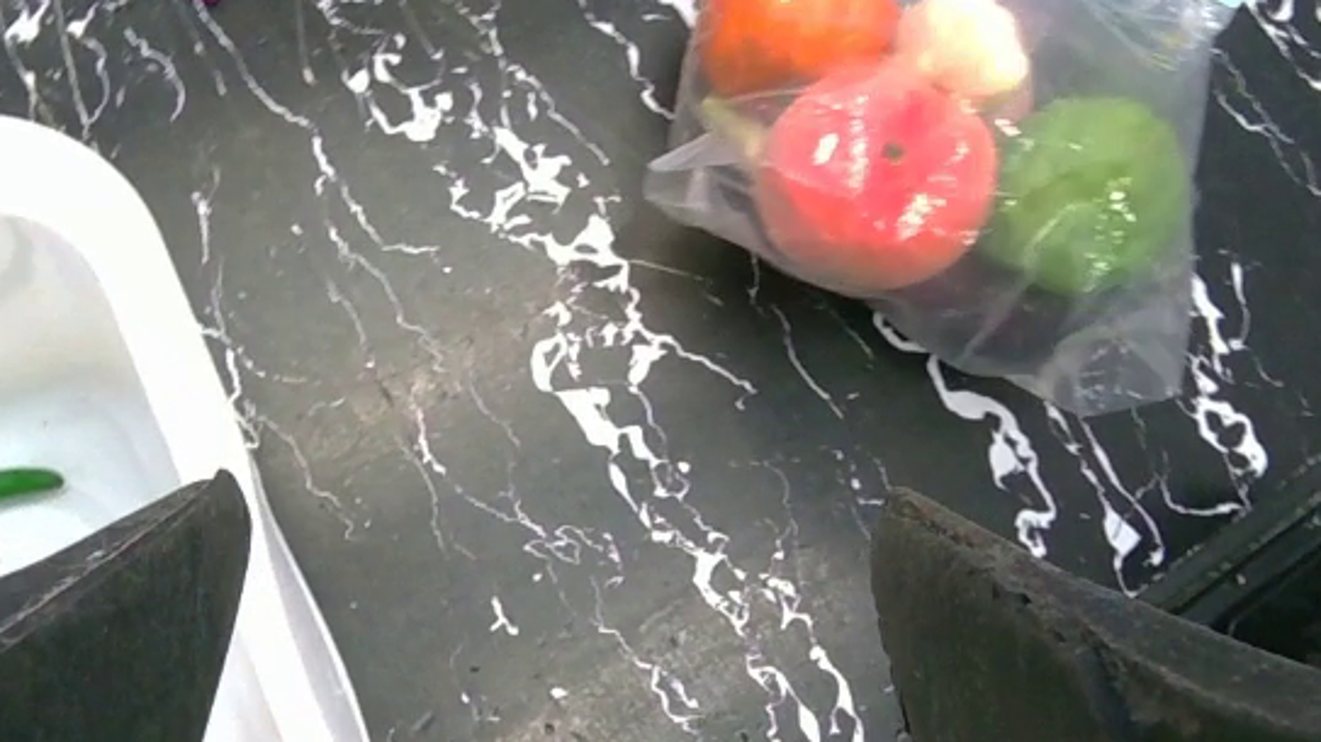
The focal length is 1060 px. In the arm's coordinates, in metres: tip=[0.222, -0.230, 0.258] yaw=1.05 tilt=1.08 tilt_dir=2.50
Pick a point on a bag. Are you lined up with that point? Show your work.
Bag: pixel (947, 69)
Where the gripper would land if lowered vertically: (414, 551)
Offset right in the picture: about 0.175 m
Offset up in the picture: about 0.166 m
Picture right, in the arm's axes = (cos(yaw), sin(yaw)) = (cos(1.05), sin(1.05)) = (0.498, 0.867)
Picture up, in the arm's axes = (-sin(yaw), cos(yaw)) = (-0.867, 0.498)
Move = offset right * picture right + offset up * picture up = 0.175 * (0.498, 0.867) + 0.166 * (-0.867, 0.498) = (-0.057, 0.234) m
Target = tip + move = (0.222, -0.230) + (-0.057, 0.234) = (0.165, 0.004) m
Distance to move = sqrt((-0.057)^2 + 0.234^2) = 0.241 m
Lined up (within 0.02 m)? 0.241 >= 0.02, so no
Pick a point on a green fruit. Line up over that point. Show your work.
Green fruit: pixel (1091, 205)
Where the gripper would land if lowered vertically: (414, 551)
Offset right in the picture: about 0.231 m
Offset up in the picture: about 0.121 m
Picture right, in the arm's axes = (cos(yaw), sin(yaw)) = (cos(1.05), sin(1.05)) = (0.498, 0.867)
Picture up, in the arm's axes = (-sin(yaw), cos(yaw)) = (-0.867, 0.498)
Move = offset right * picture right + offset up * picture up = 0.231 * (0.498, 0.867) + 0.121 * (-0.867, 0.498) = (0.010, 0.261) m
Target = tip + move = (0.222, -0.230) + (0.010, 0.261) = (0.232, 0.031) m
Distance to move = sqrt(0.010^2 + 0.261^2) = 0.261 m
Lined up to begin with (within 0.02 m)? 0.261 >= 0.02, so no
